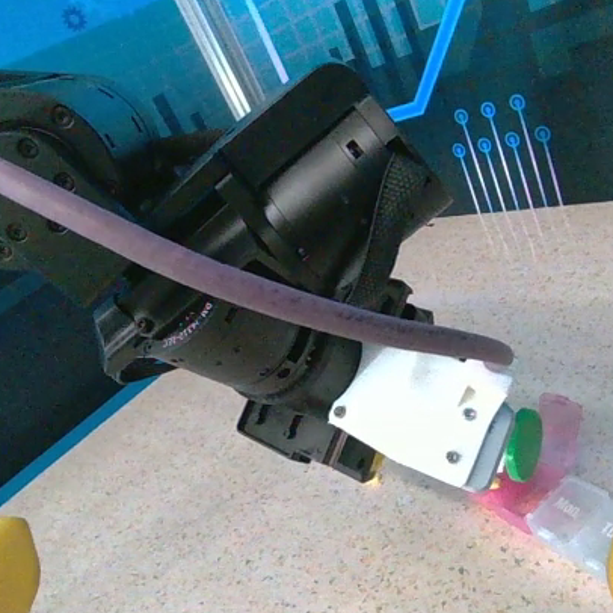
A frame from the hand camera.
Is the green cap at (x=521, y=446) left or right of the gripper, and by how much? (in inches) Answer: For the green cap at (x=521, y=446): 4 inches right.
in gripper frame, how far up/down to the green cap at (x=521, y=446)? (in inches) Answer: Shift 4 inches down.
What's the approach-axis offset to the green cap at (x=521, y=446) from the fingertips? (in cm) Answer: Roughly 15 centimeters ahead of the tips.
